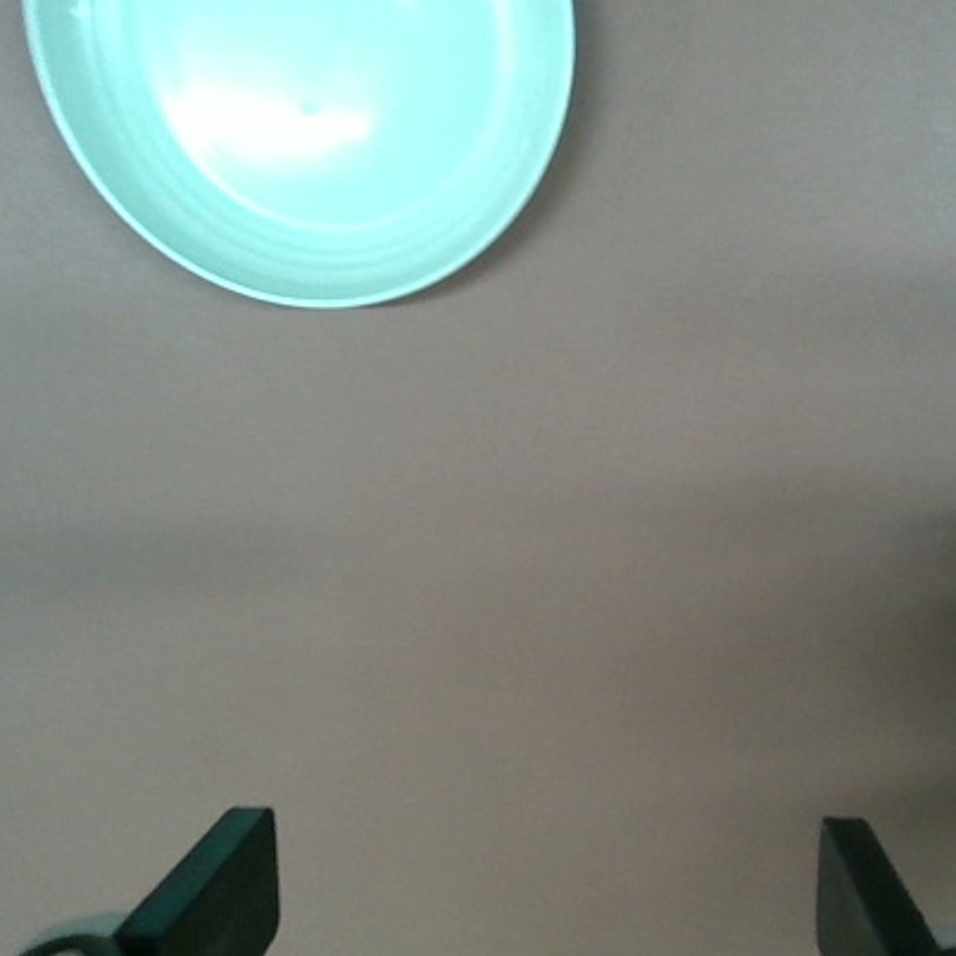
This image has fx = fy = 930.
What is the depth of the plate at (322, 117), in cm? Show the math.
Actual span ~ 18.8 cm
Edge pixels: (55, 122), (562, 122)
Span in pixels = 562 - 55 = 507 px
Depth = focal length * actual span / span in pixels = 930 * 18.8 / 507 = 34.5 cm
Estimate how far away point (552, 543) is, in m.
0.43
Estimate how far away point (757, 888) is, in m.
0.50
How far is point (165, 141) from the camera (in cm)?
36.2
